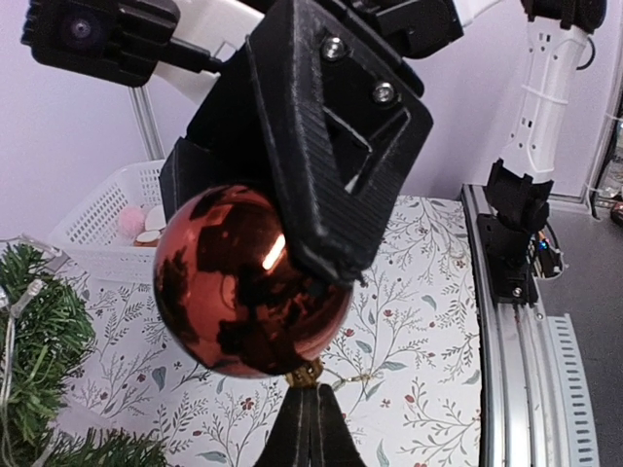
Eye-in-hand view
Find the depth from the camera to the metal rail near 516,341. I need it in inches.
13.0 inches
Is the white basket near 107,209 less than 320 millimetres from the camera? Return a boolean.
false
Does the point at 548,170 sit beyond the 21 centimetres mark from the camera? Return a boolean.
true
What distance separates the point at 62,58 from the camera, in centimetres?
8.3 centimetres
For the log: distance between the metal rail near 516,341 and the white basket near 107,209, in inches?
26.8 inches
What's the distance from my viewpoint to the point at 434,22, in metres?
0.164 metres
